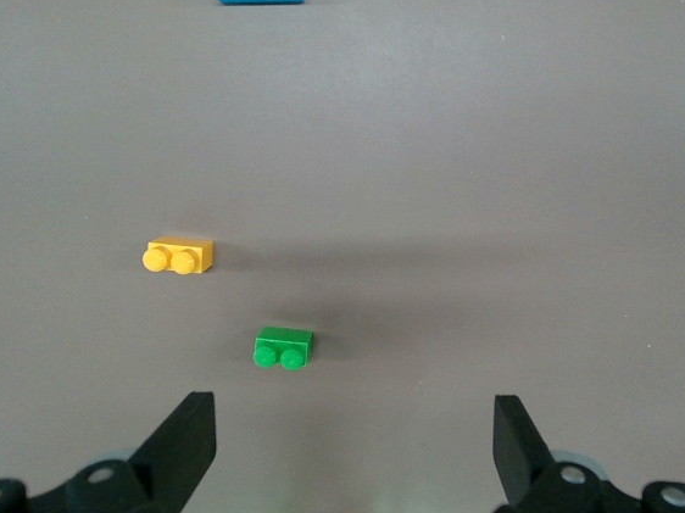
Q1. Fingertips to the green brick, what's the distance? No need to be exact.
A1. 42 centimetres.

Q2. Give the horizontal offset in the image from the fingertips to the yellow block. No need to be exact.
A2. 22 centimetres to the left.

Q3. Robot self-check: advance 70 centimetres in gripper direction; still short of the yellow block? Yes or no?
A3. No.

